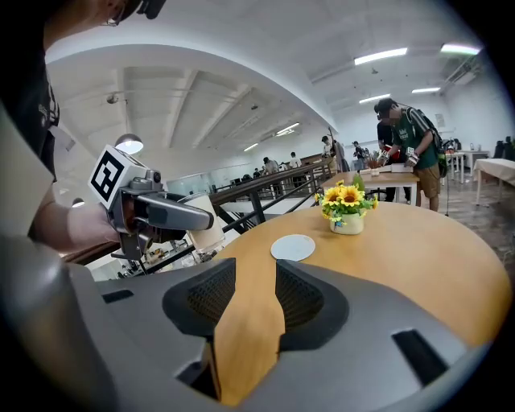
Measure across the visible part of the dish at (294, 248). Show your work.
True size ≈ 15.4 cm
Edges: (270, 247), (315, 247)
Size in the image = 315 − 270 = 45 px
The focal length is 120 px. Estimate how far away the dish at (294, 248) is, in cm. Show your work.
Depth = focal length × true size ÷ size in the image = 120 × 15.4 ÷ 45 = 41.1 cm
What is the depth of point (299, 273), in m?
0.078
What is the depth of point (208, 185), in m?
5.924
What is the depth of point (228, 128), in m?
4.719
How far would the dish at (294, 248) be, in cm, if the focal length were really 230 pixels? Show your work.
Depth = focal length × true size ÷ size in the image = 230 × 15.4 ÷ 45 = 78.7 cm
